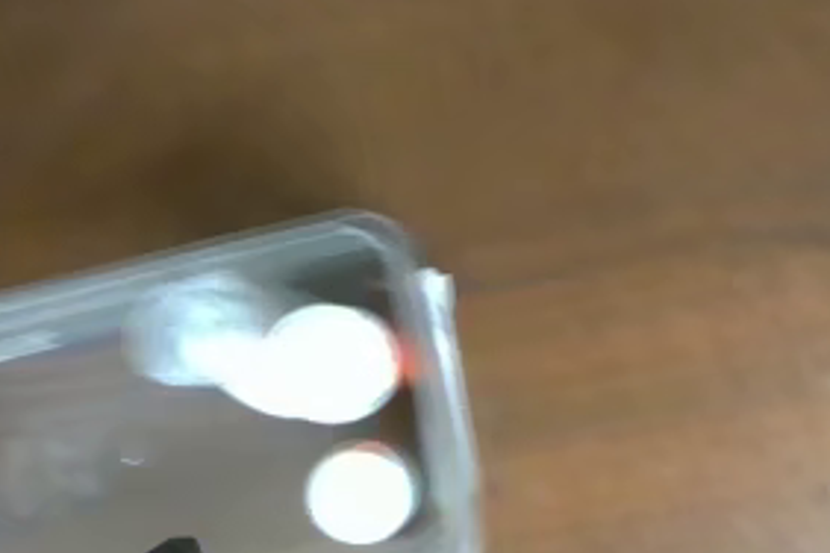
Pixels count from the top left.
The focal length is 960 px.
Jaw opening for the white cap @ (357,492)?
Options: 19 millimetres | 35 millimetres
35 millimetres
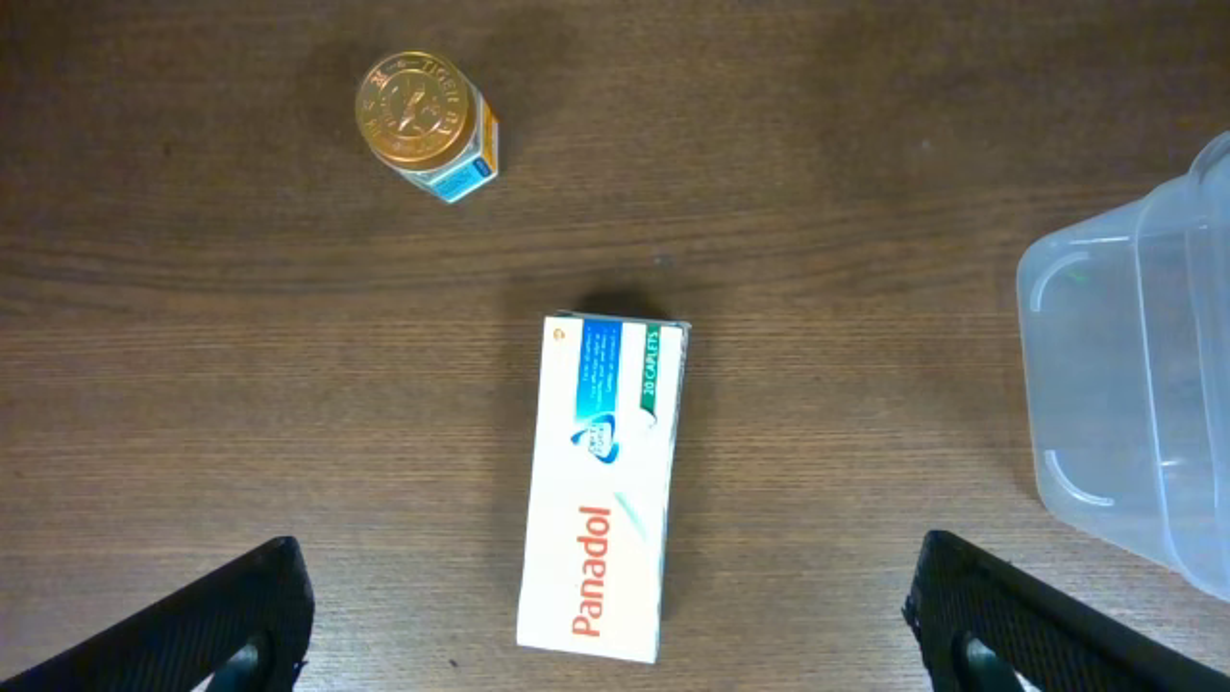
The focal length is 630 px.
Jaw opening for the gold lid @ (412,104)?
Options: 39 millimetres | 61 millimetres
39 millimetres
